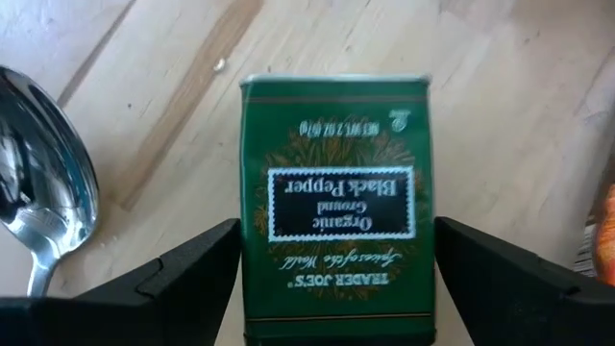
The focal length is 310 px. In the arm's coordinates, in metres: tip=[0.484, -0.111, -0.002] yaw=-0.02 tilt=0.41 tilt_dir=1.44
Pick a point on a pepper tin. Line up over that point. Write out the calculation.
Pepper tin: at (333, 164)
Spot straight below the gripper: (339, 230)
Offset right in the picture ~ -0.004 m
Offset up in the picture ~ 0.021 m
Picture right, in the arm's axes = (cos(yaw), sin(yaw)) = (cos(-0.02), sin(-0.02)) = (1.000, -0.020)
Picture up, in the arm's axes = (-sin(yaw), cos(yaw)) = (0.020, 1.000)
Move = offset right * picture right + offset up * picture up = -0.004 * (1.000, -0.020) + 0.021 * (0.020, 1.000) = (-0.004, 0.021) m
Goal = tip + move = (0.484, -0.111) + (-0.004, 0.021) = (0.480, -0.090) m
Distance to move = sqrt((-0.004)**2 + 0.021**2) = 0.021 m
Lined up to begin with (within 0.02 m)? 0.021 >= 0.02, so no
